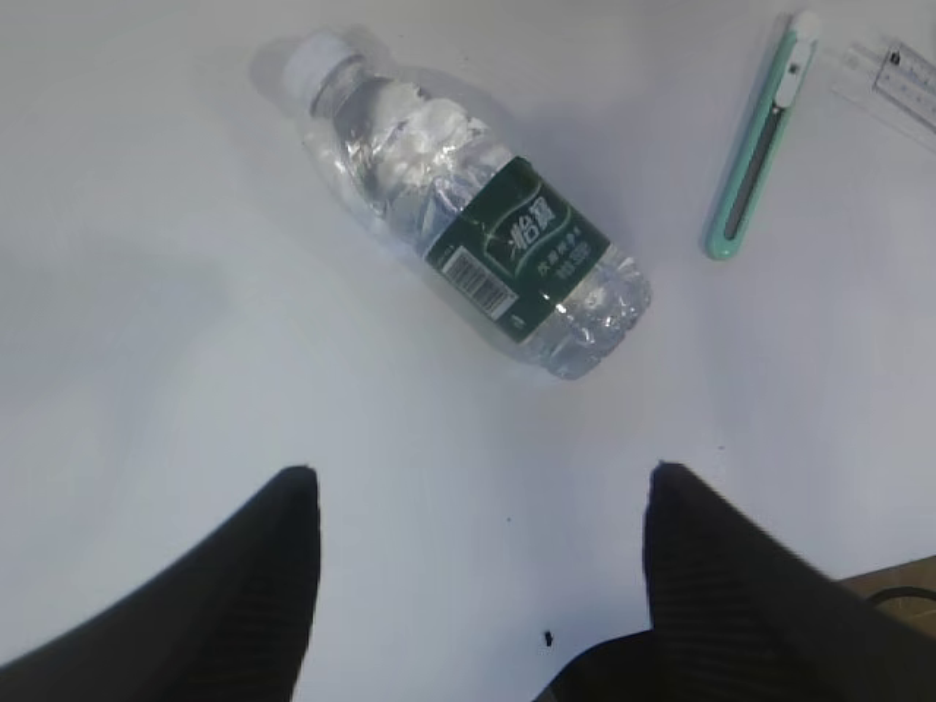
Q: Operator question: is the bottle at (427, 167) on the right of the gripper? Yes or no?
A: no
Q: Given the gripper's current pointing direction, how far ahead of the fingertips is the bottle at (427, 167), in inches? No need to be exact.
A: 8
